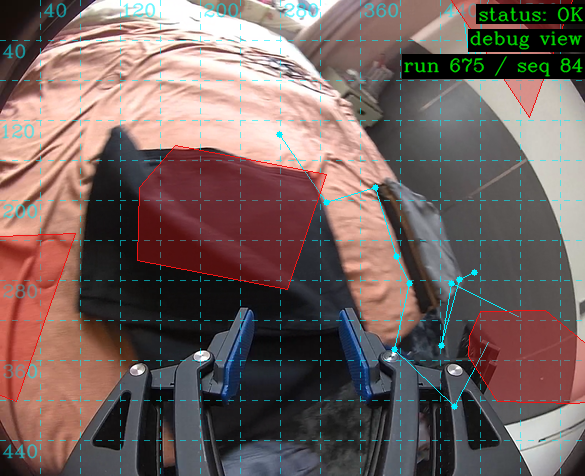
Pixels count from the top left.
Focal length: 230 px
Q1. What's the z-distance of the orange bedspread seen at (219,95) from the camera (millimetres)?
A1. 374

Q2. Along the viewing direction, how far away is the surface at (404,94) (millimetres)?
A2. 1213

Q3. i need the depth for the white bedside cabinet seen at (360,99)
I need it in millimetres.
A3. 1200

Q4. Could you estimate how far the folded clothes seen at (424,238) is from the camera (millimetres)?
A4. 498

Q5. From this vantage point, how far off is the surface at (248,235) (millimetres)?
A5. 270

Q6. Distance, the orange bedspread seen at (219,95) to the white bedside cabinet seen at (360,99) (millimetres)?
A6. 1241

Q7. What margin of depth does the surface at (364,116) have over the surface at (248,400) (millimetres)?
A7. 1179

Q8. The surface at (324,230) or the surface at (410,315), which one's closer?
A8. surface at (324,230)

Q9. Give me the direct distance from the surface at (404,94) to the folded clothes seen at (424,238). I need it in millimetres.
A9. 1442

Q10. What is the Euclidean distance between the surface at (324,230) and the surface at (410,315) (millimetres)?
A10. 273

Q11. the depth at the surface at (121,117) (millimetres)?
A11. 231

